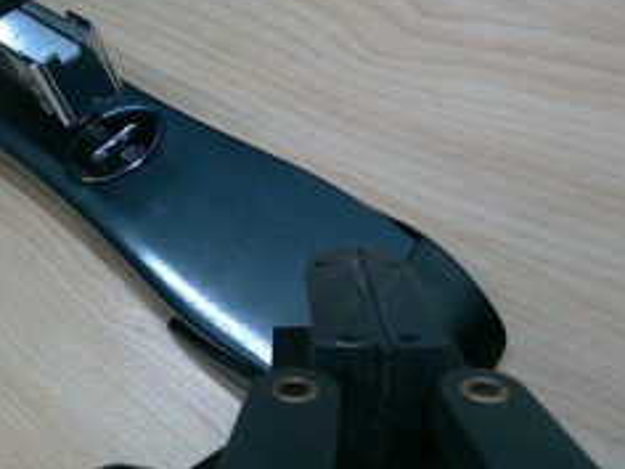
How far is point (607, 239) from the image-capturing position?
0.446 ft

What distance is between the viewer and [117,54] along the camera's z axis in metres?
0.204

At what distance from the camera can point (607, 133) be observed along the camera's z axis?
0.510 ft

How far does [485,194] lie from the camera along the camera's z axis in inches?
5.83

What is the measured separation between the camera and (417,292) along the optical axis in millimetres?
90

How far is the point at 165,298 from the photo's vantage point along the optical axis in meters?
0.127

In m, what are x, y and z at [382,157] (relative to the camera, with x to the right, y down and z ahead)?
(0.019, -0.021, 0.160)

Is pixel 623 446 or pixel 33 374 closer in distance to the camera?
pixel 623 446

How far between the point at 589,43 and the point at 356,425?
152 millimetres

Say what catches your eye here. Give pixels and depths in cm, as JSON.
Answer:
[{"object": "metal staple channel", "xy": [41, 49], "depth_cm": 13.3}]

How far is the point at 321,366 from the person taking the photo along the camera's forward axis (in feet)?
0.254

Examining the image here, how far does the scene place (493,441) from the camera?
0.061 metres

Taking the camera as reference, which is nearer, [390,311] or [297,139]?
[390,311]

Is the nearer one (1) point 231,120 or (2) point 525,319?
(2) point 525,319

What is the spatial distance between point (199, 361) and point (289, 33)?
121mm

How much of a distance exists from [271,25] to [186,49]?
0.031 metres

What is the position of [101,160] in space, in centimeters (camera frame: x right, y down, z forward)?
(-5.5, -1.9, 14.9)

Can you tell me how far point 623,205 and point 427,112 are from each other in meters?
0.058
